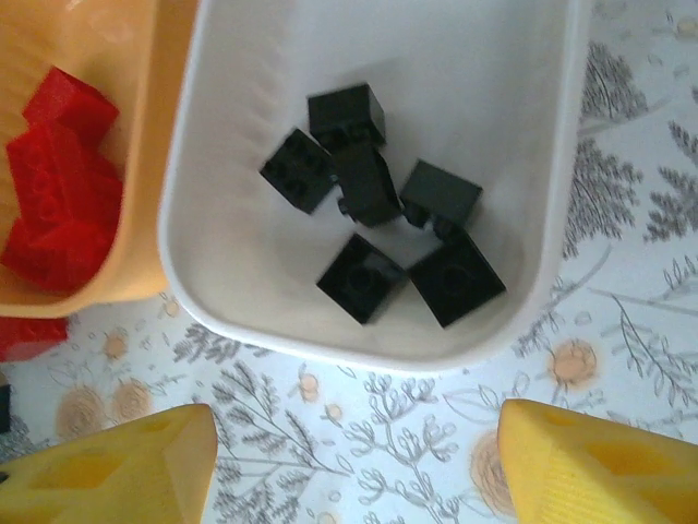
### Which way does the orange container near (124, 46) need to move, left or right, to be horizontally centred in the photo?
Right

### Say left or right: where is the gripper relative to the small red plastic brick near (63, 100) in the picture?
Right

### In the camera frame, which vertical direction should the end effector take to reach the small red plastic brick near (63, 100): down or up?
Up

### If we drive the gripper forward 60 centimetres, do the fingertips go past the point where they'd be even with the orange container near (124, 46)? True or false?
True

